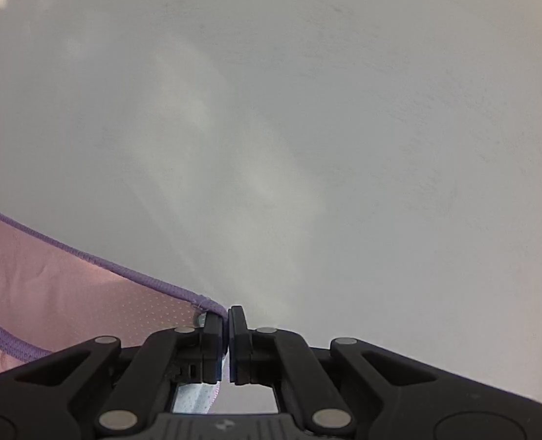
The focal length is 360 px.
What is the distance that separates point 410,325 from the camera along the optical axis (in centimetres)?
73.2

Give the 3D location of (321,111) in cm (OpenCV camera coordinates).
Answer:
(11.6, -24.0, 78.1)

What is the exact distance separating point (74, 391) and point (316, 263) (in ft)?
2.244

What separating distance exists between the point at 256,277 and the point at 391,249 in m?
0.294

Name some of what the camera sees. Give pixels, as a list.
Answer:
- garment (56,285)

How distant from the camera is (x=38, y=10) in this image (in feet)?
2.440

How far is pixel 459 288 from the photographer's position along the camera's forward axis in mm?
762

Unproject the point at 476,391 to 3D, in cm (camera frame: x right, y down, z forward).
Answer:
(4.3, 3.4, 6.0)

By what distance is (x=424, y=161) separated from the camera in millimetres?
797

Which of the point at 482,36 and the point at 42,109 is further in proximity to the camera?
the point at 482,36

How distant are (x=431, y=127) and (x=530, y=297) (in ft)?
1.738

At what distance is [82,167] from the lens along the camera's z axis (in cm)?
69.2

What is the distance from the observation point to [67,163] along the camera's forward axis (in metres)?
0.689

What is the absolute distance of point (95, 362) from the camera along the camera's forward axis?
0.071 metres

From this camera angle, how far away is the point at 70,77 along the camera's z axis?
72.2 centimetres

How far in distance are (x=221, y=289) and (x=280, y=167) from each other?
275mm

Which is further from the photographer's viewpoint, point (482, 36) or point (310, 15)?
point (482, 36)

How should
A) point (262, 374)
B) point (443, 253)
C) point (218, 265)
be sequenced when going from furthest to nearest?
point (443, 253) → point (218, 265) → point (262, 374)
